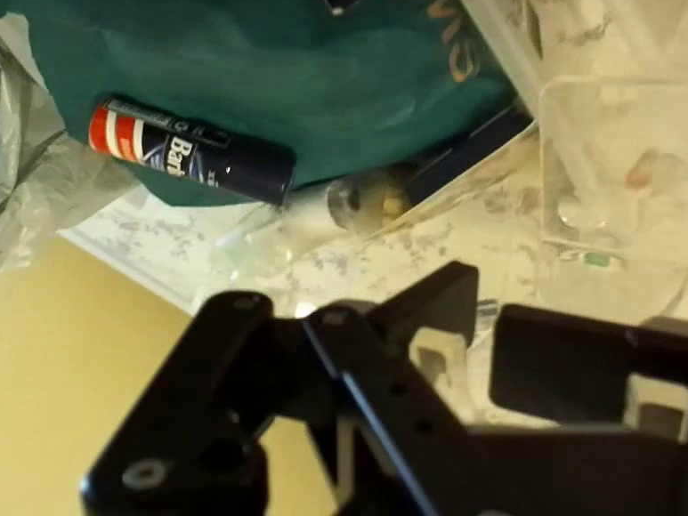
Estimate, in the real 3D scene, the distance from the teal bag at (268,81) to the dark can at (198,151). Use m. 0.073
